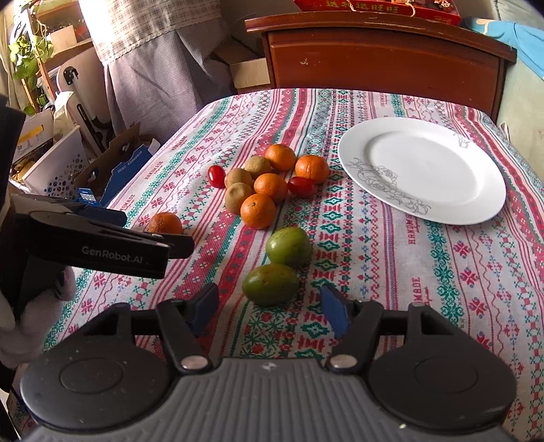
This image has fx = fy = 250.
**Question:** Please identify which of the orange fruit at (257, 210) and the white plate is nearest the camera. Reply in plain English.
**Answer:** That would be the orange fruit.

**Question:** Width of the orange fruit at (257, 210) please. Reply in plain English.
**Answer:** Just about 1.2 inches.

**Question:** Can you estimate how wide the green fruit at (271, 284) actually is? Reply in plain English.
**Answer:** I'd say 1.4 inches.

